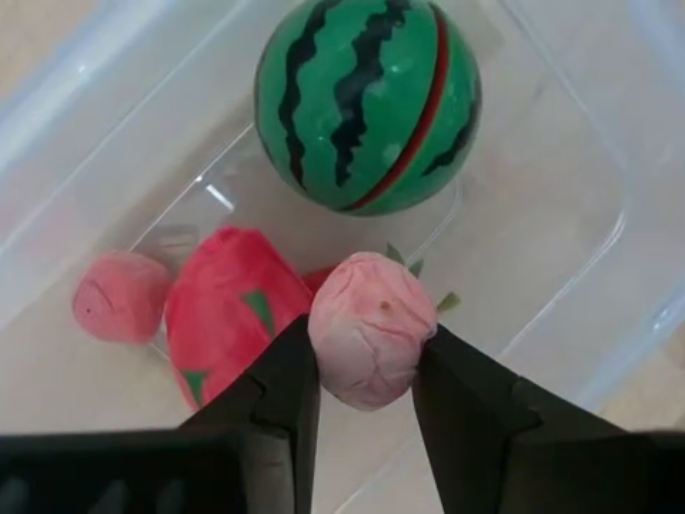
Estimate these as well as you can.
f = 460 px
Between the point at (157, 36) and the open tupperware near (670, 186), the more distant from the lens is the open tupperware near (670, 186).
The camera's distance to the point at (587, 177) comes out to 188mm.
Of the point at (671, 149) and the point at (353, 67), the one with the larger depth is the point at (671, 149).
The distance separating the open tupperware near (670, 186) and the point at (581, 84) is roughly 60mm.
The distance between the lens and the point at (140, 301) is 139mm.
The camera sees the point at (261, 247) at a depth of 136mm.
The point at (587, 177) and the point at (140, 301) sit about 173mm from each other.
